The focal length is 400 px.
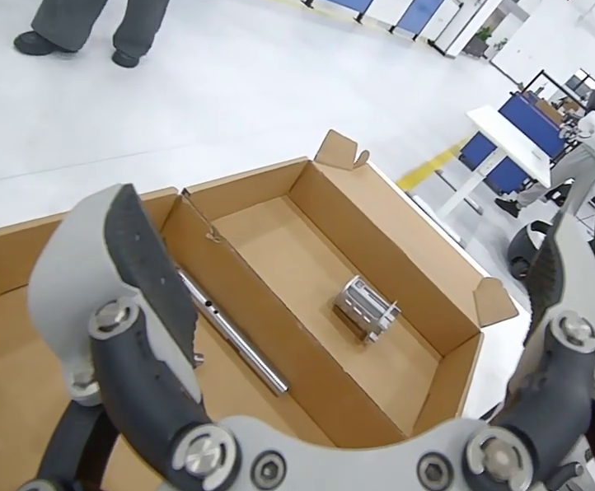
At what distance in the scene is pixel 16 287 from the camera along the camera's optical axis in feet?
1.00

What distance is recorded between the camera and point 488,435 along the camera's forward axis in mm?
63

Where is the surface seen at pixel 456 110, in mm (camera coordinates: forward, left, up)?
(4509, -1952, 1645)

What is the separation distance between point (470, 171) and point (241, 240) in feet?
10.84

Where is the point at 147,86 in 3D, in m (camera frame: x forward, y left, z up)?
(1.720, 0.650, 0.686)

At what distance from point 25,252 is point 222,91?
193.3cm

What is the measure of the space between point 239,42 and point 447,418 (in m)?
2.69

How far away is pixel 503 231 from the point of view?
112.16 inches

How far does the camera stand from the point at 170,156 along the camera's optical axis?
151.7 centimetres

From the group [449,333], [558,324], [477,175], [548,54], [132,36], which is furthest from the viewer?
[548,54]

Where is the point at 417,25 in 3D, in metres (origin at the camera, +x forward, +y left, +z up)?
(5.653, -1.857, 3.455)

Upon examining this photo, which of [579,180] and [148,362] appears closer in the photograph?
[148,362]

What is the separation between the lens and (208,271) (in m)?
0.37

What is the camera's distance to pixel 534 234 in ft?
7.58

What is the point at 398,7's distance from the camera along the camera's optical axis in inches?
200.17

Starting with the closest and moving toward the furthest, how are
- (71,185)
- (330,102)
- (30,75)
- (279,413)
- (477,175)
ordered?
(279,413) < (71,185) < (30,75) < (477,175) < (330,102)

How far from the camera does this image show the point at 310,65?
2.94 m

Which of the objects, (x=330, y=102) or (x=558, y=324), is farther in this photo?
(x=330, y=102)

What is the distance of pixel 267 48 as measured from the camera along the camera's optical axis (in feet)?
8.90

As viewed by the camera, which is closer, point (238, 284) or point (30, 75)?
point (238, 284)

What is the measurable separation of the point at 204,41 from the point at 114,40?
2.404 feet

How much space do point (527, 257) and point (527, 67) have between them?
16.322 ft

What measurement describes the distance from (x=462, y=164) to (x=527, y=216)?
730 millimetres
